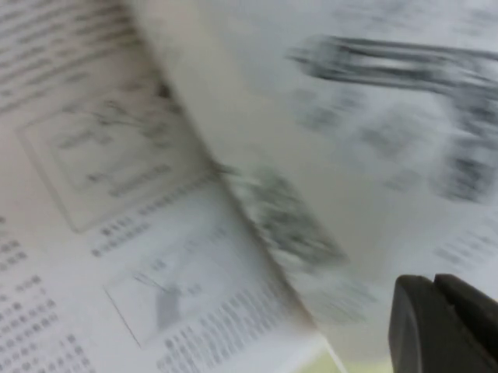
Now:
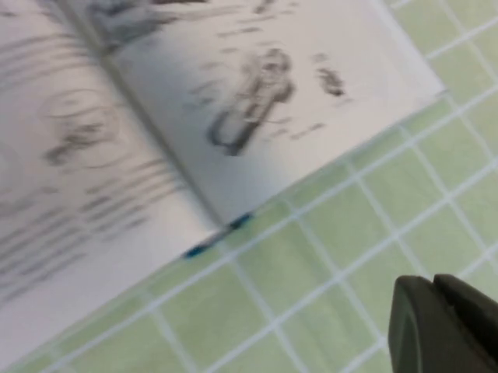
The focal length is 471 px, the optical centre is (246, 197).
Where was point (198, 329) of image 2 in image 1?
out of view
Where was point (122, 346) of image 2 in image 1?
out of view
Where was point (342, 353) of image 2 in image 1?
out of view
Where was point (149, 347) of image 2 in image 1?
out of view
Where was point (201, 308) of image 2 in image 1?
out of view
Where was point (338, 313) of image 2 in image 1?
out of view
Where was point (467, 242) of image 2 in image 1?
out of view
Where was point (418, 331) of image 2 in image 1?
on the gripper
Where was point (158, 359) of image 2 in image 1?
out of view
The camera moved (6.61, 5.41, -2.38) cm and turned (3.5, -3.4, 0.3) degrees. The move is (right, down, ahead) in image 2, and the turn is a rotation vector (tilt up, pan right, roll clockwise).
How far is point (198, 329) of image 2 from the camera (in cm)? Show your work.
Same point in image 1: out of view, so can't triangulate
Depth by eye ~ 25.9 cm
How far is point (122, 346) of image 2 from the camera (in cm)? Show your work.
Same point in image 1: out of view, so can't triangulate
Depth by eye ~ 24.4 cm
